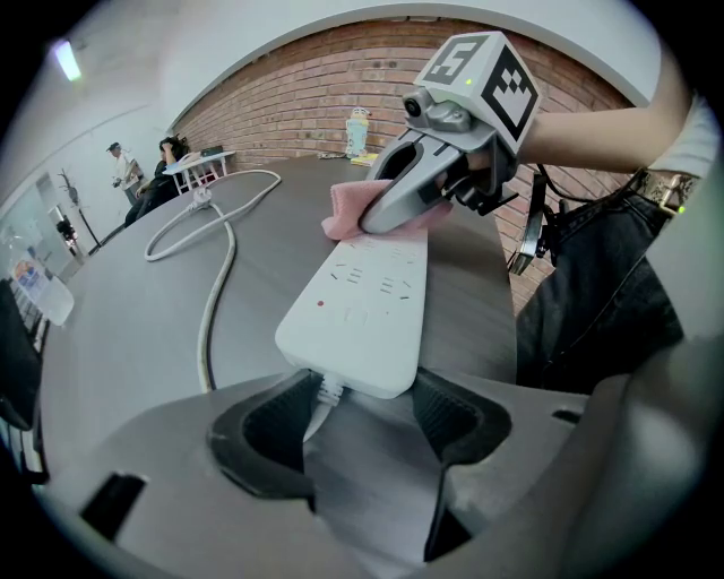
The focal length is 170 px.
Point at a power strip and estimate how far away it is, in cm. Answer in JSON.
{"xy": [360, 304], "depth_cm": 11.3}
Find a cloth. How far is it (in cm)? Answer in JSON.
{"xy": [341, 221], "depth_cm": 14.4}
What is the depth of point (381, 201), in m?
0.138
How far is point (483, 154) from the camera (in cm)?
9.5
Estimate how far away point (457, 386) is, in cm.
6.1
